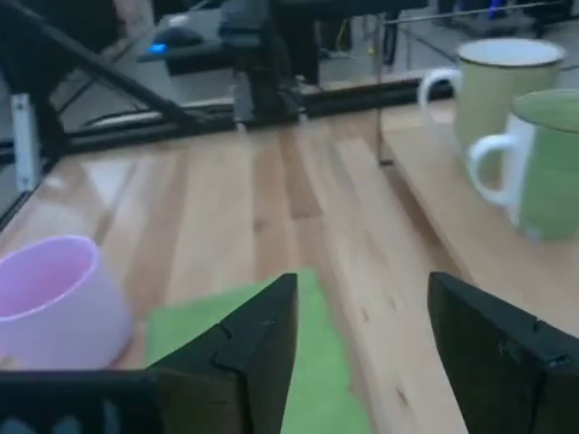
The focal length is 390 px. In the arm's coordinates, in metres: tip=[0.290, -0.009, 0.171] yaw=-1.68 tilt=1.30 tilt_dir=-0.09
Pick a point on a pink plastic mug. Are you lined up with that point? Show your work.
Pink plastic mug: pixel (33, 324)
Where the gripper would land if lowered straight down: below the image
Offset right in the image ≈ -0.212 m
Offset up in the image ≈ 0.090 m
Image right, in the arm's axes = (cos(yaw), sin(yaw)) = (cos(-1.68), sin(-1.68)) = (-0.109, -0.994)
Image up, in the arm's axes = (-sin(yaw), cos(yaw)) = (0.994, -0.109)
Move = offset right × image right + offset up × image up = -0.212 × (-0.109, -0.994) + 0.090 × (0.994, -0.109) = (0.113, 0.201) m
Target = tip + move = (0.290, -0.009) + (0.113, 0.201) = (0.403, 0.192) m
Length of the move = √(0.113² + 0.201²) = 0.231 m
Lined up (within 0.02 m)? 0.231 ≥ 0.02, so no
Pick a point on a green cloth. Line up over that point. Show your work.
Green cloth: pixel (326, 411)
Where the gripper would land if lowered straight down: below the image
Offset right in the image ≈ -0.018 m
Offset up in the image ≈ 0.055 m
Image right, in the arm's axes = (cos(yaw), sin(yaw)) = (cos(-1.68), sin(-1.68)) = (-0.109, -0.994)
Image up, in the arm's axes = (-sin(yaw), cos(yaw)) = (0.994, -0.109)
Move = offset right × image right + offset up × image up = -0.018 × (-0.109, -0.994) + 0.055 × (0.994, -0.109) = (0.057, 0.012) m
Target = tip + move = (0.290, -0.009) + (0.057, 0.012) = (0.347, 0.003) m
Length of the move = √(0.057² + 0.012²) = 0.058 m
Lined up to begin with (within 0.02 m)? 0.058 ≥ 0.02, so no
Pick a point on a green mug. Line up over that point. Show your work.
Green mug: pixel (567, 142)
Where the gripper would land if lowered straight down: below the image
Offset right in the image ≈ 0.152 m
Offset up in the image ≈ 0.169 m
Image right, in the arm's axes = (cos(yaw), sin(yaw)) = (cos(-1.68), sin(-1.68)) = (-0.109, -0.994)
Image up, in the arm's axes = (-sin(yaw), cos(yaw)) = (0.994, -0.109)
Move = offset right × image right + offset up × image up = 0.152 × (-0.109, -0.994) + 0.169 × (0.994, -0.109) = (0.151, -0.170) m
Target = tip + move = (0.290, -0.009) + (0.151, -0.170) = (0.441, -0.179) m
Length of the move = √(0.151² + (-0.170)²) = 0.227 m
Lined up to begin with (within 0.02 m)? 0.227 ≥ 0.02, so no
